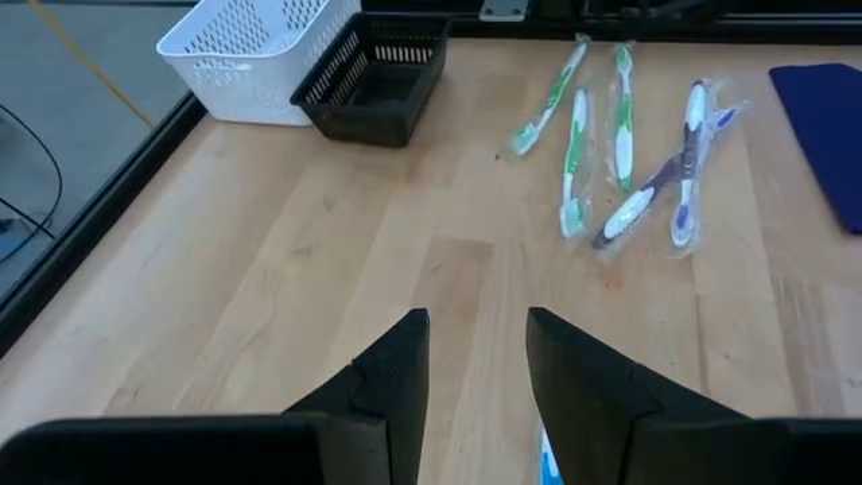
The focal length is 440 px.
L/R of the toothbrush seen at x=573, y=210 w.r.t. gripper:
right
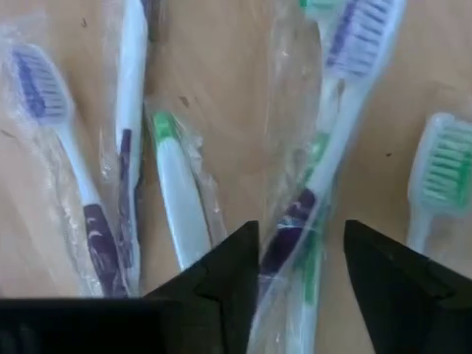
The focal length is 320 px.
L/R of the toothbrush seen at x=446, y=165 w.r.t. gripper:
right
